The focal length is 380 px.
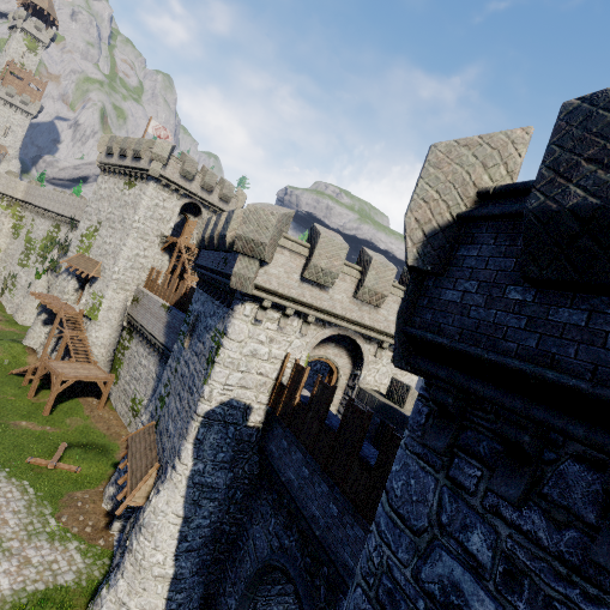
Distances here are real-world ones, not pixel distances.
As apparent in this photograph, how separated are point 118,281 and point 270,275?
1026 inches

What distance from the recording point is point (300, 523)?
11778mm

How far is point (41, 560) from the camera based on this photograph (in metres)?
17.5

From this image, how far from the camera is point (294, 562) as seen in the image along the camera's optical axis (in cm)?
1207

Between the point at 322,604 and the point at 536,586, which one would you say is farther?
the point at 322,604

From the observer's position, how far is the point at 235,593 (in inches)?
576

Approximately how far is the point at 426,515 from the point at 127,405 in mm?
31955

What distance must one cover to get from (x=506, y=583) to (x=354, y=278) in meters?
12.8

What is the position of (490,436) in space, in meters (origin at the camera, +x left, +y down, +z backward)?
(-2.12, 1.49, -4.31)

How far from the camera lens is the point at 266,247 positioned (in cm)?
1371

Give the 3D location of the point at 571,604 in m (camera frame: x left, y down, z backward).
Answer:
(-2.27, 2.54, -3.25)

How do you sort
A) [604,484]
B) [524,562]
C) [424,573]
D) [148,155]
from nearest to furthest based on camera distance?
[604,484], [524,562], [424,573], [148,155]

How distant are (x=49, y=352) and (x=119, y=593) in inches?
1172

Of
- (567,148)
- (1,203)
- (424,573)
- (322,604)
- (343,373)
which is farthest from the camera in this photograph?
(1,203)

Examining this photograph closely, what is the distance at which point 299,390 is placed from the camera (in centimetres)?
1371

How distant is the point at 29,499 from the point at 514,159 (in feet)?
85.6

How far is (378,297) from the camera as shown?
16056 mm

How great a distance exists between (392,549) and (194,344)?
15187mm

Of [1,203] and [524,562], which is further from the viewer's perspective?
[1,203]

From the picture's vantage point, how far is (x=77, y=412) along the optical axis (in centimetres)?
3077

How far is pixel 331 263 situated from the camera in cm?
1482

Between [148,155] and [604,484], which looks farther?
[148,155]

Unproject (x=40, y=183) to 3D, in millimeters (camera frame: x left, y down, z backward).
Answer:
(41417, -19097, -61647)
